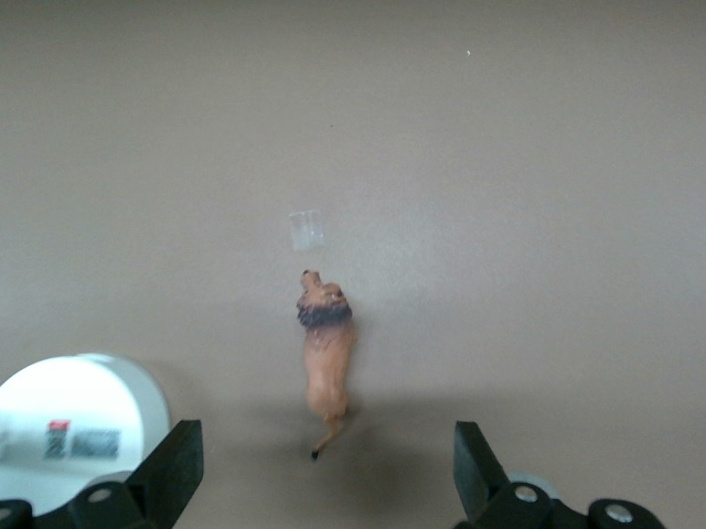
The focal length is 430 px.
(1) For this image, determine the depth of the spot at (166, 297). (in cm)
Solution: 32.7 cm
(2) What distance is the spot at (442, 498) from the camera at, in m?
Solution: 0.298 m
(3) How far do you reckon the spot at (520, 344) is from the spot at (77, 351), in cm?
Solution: 33.3 cm
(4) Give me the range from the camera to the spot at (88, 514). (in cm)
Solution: 9.7 cm
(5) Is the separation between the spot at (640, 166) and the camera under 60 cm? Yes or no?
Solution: Yes
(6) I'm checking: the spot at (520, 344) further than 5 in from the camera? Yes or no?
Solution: Yes
